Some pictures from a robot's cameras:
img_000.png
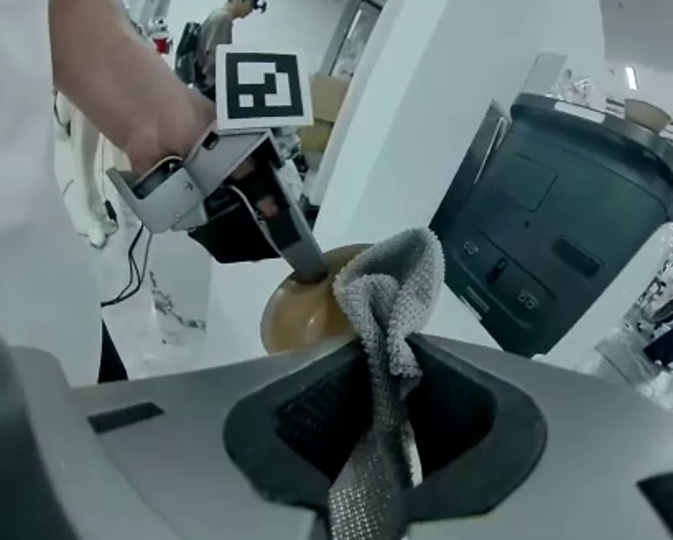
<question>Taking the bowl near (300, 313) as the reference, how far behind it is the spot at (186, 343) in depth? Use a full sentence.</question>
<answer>The spot at (186, 343) is farther from the camera than the bowl near (300, 313) by 97.2 cm.</answer>
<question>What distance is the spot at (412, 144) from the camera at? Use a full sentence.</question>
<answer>Seen from the camera, the spot at (412, 144) lies at a depth of 47.7 cm.</answer>
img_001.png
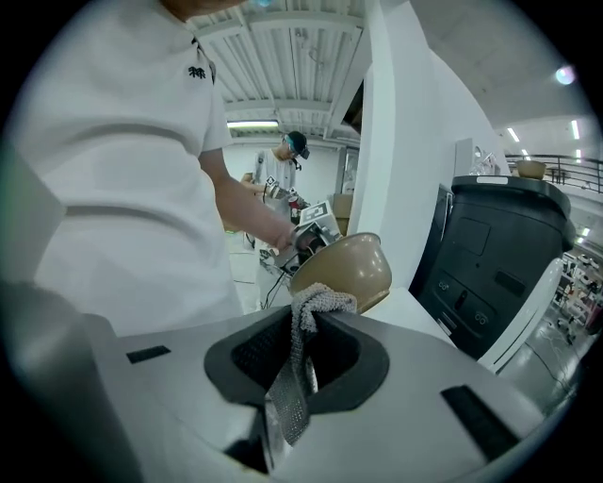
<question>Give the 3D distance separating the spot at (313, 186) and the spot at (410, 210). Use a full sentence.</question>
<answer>Between the spot at (313, 186) and the spot at (410, 210), the distance is 297.0 cm.</answer>
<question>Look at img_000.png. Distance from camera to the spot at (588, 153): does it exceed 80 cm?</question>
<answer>no</answer>
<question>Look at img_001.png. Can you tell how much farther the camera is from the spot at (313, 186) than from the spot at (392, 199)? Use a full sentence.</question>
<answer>The spot at (313, 186) sits deeper in the scene than the spot at (392, 199), by 274.9 cm.</answer>
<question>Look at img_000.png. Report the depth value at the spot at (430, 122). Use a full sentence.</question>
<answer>From where the picture was taken, the spot at (430, 122) is about 45.0 cm away.</answer>
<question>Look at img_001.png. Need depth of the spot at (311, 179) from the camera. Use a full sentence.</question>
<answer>The spot at (311, 179) has a depth from the camera of 316.4 cm.</answer>
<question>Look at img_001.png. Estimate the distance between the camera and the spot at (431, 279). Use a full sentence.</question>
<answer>The spot at (431, 279) has a depth from the camera of 55.7 cm.</answer>
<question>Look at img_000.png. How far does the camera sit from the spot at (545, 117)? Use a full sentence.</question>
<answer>From where the picture was taken, the spot at (545, 117) is about 40.6 cm away.</answer>
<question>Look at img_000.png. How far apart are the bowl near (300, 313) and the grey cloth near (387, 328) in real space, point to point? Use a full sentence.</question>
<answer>The straight-line distance between the bowl near (300, 313) and the grey cloth near (387, 328) is 10.9 cm.</answer>
